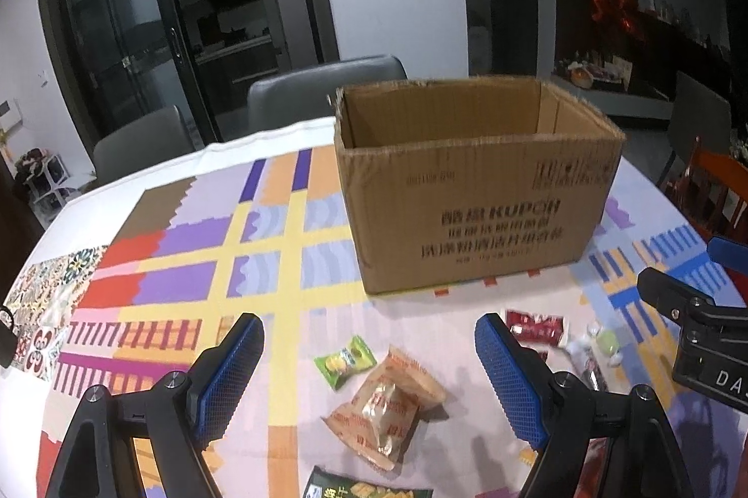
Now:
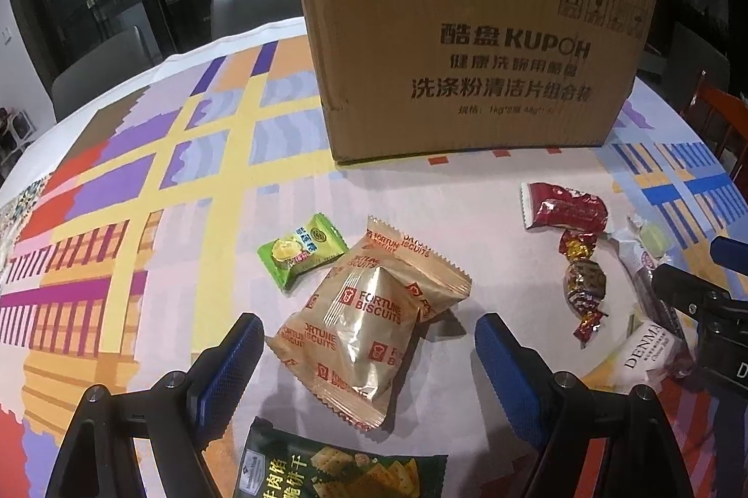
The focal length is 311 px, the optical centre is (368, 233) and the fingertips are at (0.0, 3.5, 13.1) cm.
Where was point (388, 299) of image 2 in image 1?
[400, 402]
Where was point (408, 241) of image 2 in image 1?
[414, 363]
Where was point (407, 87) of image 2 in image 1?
[418, 251]
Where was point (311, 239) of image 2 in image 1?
[352, 356]
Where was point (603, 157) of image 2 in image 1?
[577, 272]
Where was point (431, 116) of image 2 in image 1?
[436, 266]
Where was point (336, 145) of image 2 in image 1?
[368, 285]
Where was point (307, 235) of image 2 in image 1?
[349, 353]
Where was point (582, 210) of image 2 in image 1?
[541, 332]
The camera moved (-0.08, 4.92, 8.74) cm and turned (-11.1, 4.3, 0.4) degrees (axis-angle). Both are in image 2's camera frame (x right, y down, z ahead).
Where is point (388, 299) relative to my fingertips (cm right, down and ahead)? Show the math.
Match in image 1: (400, 402)
Lens distortion: too large to triangulate
Estimated depth ≈ 11.3 cm
Right of the camera = (x - centre x) × depth / focal length = (388 - 368) × 11.3 / 311 = 0.7 cm
Down from the camera = (y - centre y) × depth / focal length = (299 - 233) × 11.3 / 311 = 2.4 cm
Offset = (right, down, depth) - fingertips = (0.7, 2.4, 11.3) - (0.0, 3.5, 13.1) = (0.7, -1.1, -1.8) cm
Would closing now pinch that exact spot? maybe
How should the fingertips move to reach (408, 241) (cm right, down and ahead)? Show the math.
Match in image 1: (414, 363)
Lens distortion: too large to triangulate
Estimated depth ≈ 14.3 cm
Right of the camera = (x - centre x) × depth / focal length = (408 - 368) × 14.3 / 311 = 1.8 cm
Down from the camera = (y - centre y) × depth / focal length = (241 - 233) × 14.3 / 311 = 0.4 cm
Offset = (right, down, depth) - fingertips = (1.8, 0.4, 14.3) - (0.0, 3.5, 13.1) = (1.8, -3.1, 1.2) cm
Would closing now pinch that exact spot? no
